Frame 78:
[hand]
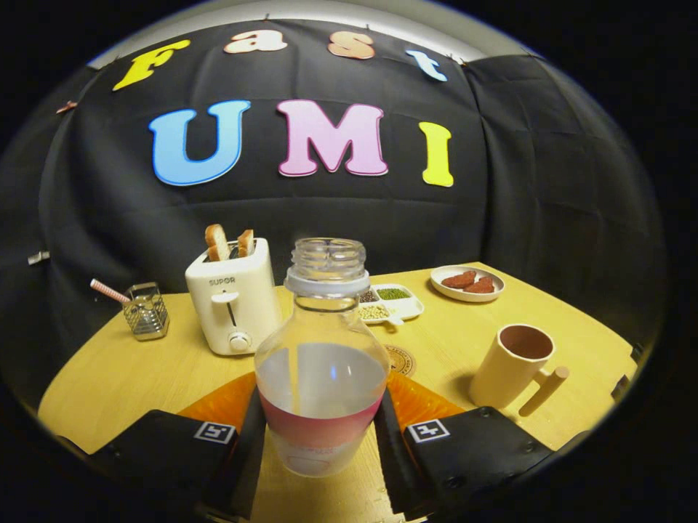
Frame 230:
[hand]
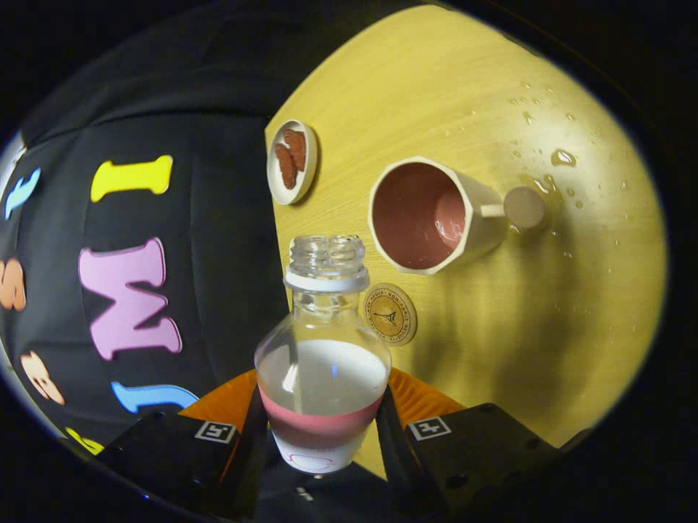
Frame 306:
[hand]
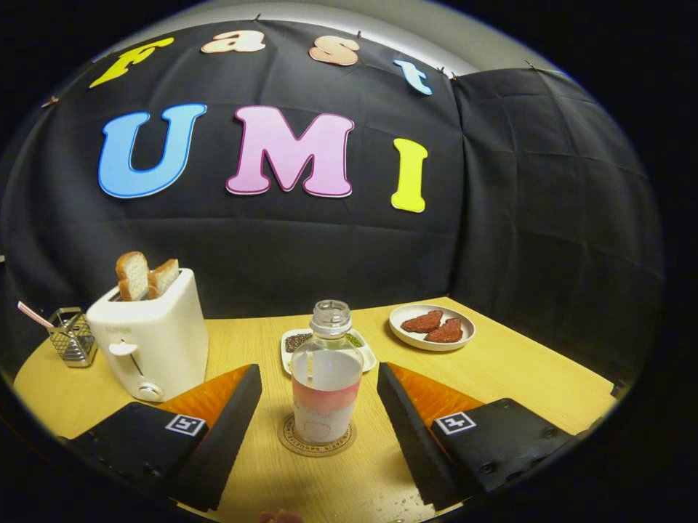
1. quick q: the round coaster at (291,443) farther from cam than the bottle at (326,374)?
Yes
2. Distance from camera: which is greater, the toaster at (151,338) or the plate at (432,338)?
The plate
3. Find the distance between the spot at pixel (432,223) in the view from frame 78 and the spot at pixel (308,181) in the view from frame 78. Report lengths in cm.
48.6 cm
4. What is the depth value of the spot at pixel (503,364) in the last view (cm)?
34.9 cm
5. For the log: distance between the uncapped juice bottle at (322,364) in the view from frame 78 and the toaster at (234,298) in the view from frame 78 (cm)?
22.4 cm
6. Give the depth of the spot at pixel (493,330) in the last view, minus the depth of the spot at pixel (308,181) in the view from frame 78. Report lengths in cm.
-13.3 cm
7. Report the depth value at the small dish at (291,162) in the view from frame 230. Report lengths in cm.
44.2 cm
